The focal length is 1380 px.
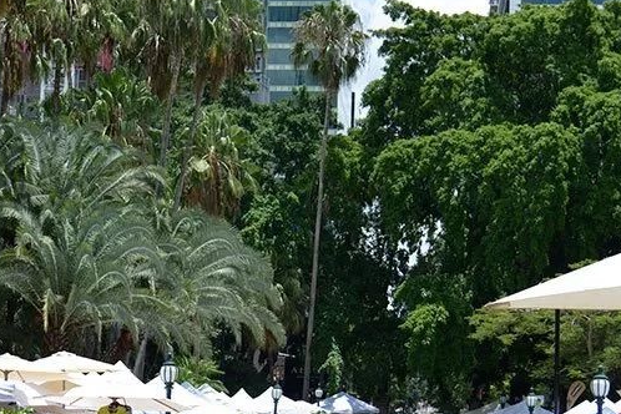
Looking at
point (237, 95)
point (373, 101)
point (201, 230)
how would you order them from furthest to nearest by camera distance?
1. point (237, 95)
2. point (373, 101)
3. point (201, 230)

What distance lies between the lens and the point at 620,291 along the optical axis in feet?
46.5

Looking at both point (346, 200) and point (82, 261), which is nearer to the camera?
point (82, 261)

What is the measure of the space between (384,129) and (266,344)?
1022cm

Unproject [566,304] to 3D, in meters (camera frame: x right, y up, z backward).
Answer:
(2.44, -0.93, -13.26)

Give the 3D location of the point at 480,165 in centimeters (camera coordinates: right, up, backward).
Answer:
(612, 149, -5019)

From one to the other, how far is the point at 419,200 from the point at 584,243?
6.87m

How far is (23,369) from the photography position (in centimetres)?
2308

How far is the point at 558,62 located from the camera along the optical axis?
5322 cm

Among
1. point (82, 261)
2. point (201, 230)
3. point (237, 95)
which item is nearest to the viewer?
point (82, 261)

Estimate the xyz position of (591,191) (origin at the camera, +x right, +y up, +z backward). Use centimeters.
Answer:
(982, 53, -4891)

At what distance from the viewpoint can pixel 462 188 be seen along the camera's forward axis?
167 feet

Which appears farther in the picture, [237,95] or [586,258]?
[237,95]

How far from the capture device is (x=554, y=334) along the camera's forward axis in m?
46.8

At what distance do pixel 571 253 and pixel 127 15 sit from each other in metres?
17.8

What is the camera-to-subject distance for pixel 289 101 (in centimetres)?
6891

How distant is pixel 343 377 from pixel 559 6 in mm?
23166

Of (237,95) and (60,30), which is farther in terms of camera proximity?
(237,95)

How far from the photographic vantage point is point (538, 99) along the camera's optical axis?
54.6m

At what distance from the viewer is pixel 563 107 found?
164 ft

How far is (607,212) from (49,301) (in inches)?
857

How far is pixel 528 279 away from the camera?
49.5 m

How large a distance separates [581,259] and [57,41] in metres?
19.7
